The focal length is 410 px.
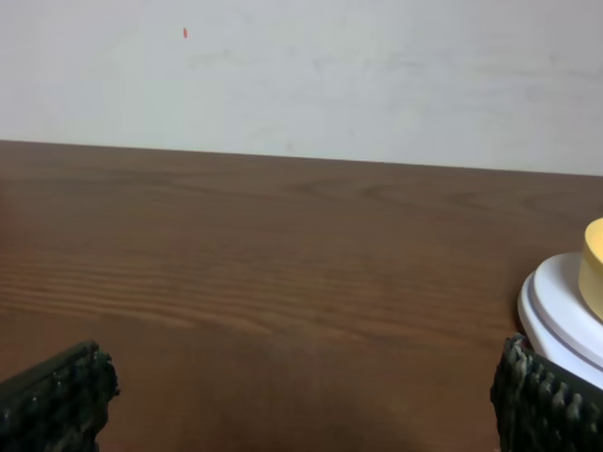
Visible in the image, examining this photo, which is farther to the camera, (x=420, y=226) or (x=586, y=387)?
(x=420, y=226)

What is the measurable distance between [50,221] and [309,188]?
0.29 meters

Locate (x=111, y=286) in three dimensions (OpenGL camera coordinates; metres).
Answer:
(-0.164, -0.053, -0.354)

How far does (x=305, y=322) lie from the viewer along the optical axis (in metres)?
0.33

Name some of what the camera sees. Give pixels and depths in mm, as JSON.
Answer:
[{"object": "scale", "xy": [587, 332], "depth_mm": 276}, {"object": "pale wall", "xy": [317, 75], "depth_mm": 549}]

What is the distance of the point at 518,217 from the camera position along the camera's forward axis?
1.583ft

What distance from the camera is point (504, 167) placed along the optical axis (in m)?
0.60

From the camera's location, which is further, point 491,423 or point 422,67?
point 422,67

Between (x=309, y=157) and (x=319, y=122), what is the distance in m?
0.06

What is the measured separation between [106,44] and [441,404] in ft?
1.90

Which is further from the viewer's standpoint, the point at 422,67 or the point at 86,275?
the point at 422,67

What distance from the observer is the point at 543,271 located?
1.078ft

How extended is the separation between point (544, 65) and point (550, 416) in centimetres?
57.4

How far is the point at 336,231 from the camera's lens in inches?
17.40

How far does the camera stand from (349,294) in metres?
0.36

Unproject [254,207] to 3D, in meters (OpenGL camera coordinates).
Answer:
(-0.055, 0.021, -0.478)

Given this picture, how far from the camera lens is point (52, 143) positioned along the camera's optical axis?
623 millimetres

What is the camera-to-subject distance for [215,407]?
260mm
